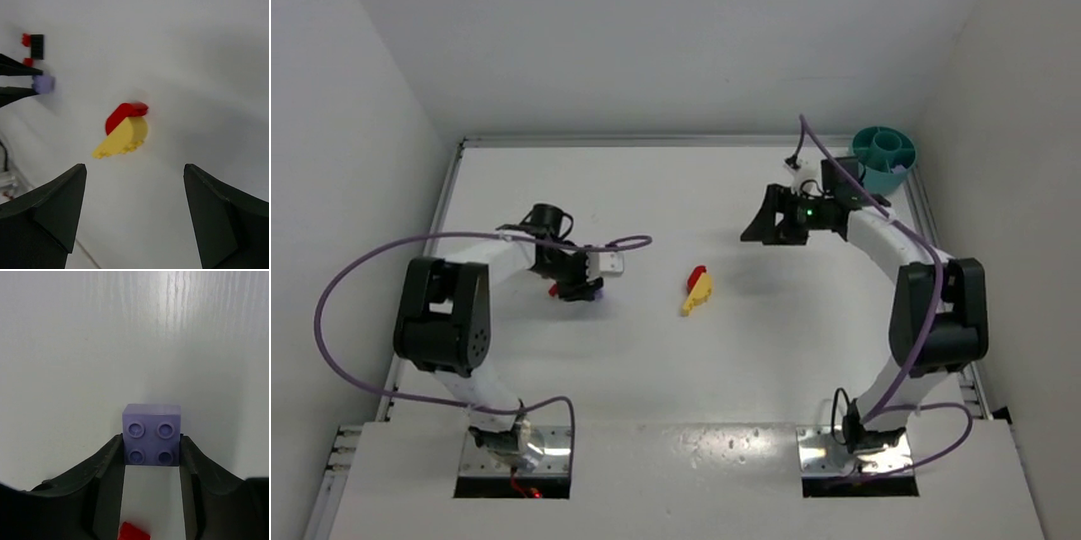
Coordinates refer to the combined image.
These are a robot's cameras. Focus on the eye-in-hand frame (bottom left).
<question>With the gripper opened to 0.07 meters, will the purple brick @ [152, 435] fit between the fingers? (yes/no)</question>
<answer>yes</answer>
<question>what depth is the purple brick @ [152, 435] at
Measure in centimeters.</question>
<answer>13.1 centimeters</answer>
